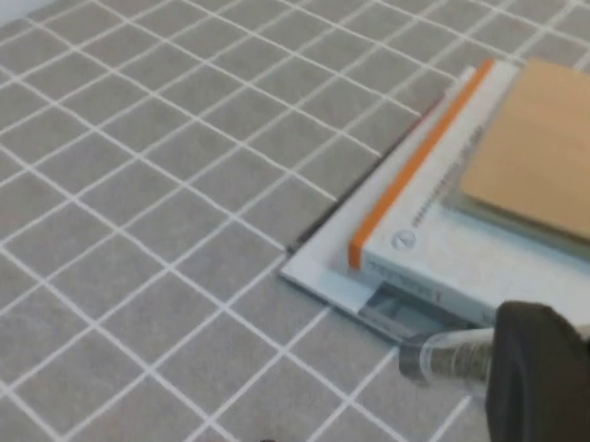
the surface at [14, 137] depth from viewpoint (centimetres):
48.4
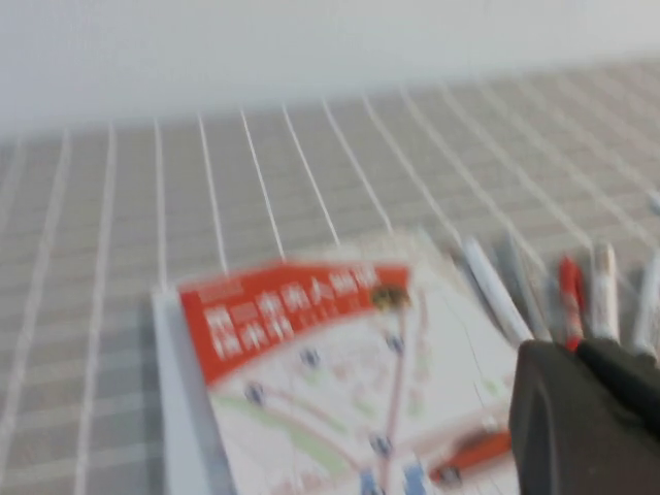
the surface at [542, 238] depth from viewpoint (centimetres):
50.4
